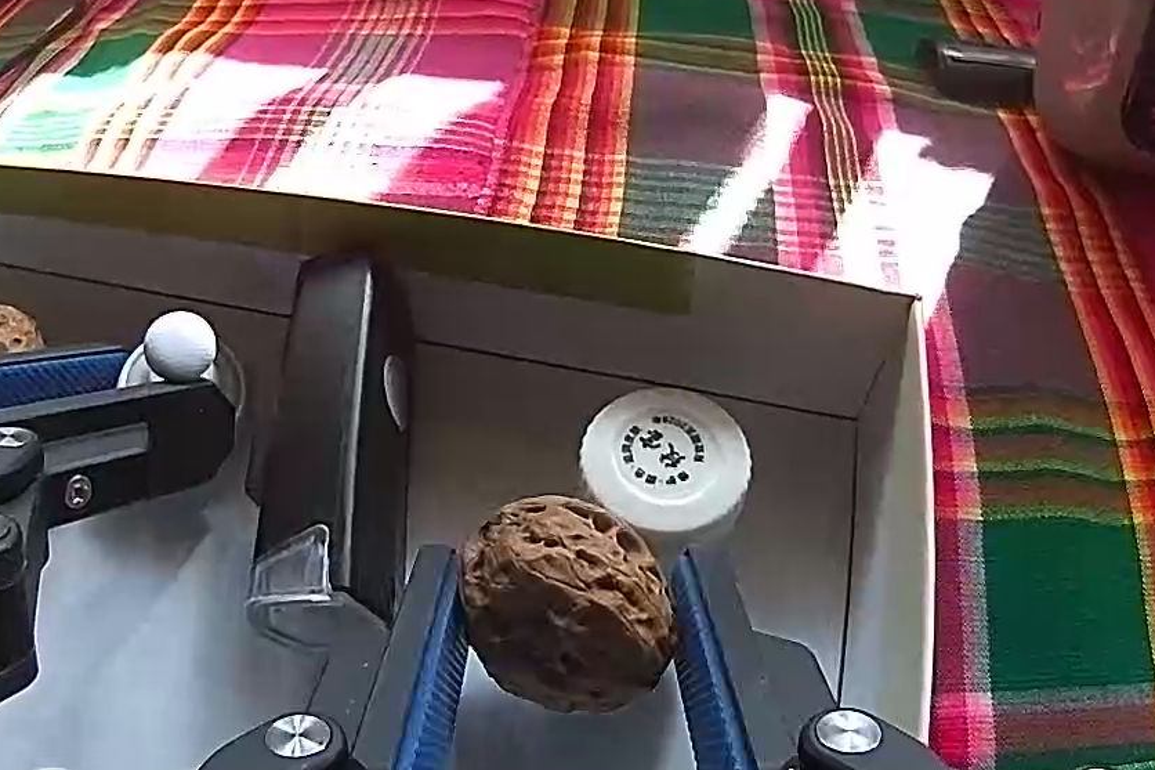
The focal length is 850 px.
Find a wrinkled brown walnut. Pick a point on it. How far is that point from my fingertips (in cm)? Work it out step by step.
Where the fingertips would meet: at (567, 594), depth ≈ 12.9 cm
Wrinkled brown walnut: at (569, 614), depth ≈ 10.1 cm
Ahead = object depth − fingertip depth = 10.1 − 12.9 = -2.8 cm
Right of the fingertips ≈ 0.0 cm
Down from the fingertips ≈ -0.5 cm
Distance = √(ahead² + right² + down²) = √((-2.8)² + 0.0² + (-0.5)²) = 2.8 cm
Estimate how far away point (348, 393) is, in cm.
12.6
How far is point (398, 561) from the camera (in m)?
0.127
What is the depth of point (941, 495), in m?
0.147
